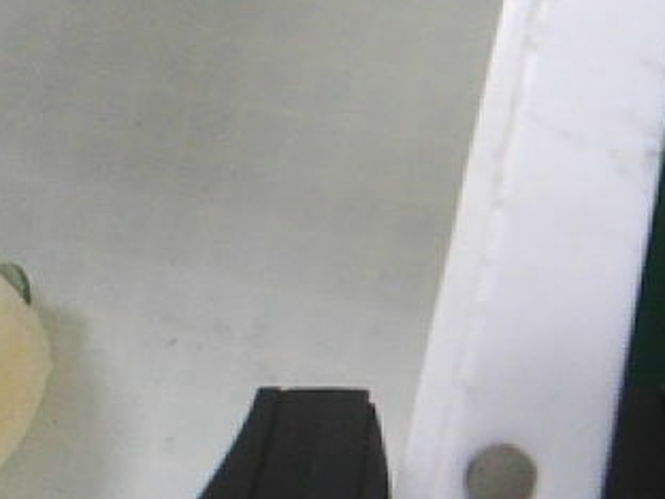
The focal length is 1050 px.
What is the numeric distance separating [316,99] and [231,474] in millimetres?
235

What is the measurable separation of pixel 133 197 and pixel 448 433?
0.24 meters

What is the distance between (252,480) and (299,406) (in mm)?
12

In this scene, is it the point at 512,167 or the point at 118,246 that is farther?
the point at 118,246

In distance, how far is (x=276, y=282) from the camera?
312 mm

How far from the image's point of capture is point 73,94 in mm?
334

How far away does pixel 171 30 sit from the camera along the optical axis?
0.33 metres

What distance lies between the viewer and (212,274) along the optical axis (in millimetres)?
314

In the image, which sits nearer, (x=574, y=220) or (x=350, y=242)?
(x=574, y=220)

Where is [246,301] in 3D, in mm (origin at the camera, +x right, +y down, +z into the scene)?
(-24, 15, 311)

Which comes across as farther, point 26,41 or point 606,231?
point 26,41

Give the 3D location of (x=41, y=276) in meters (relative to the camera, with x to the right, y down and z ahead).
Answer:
(-0.080, 0.007, 0.311)

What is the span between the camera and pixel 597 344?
0.299 feet

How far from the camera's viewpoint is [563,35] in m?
0.10

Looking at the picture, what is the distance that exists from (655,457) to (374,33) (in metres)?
0.24

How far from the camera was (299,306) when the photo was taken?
1.014 feet

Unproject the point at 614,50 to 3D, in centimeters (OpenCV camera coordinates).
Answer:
(2.6, -1.8, 9.5)

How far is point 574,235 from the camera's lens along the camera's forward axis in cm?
9.3

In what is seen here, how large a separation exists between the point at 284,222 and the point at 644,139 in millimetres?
225

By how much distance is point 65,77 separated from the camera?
33.6 centimetres
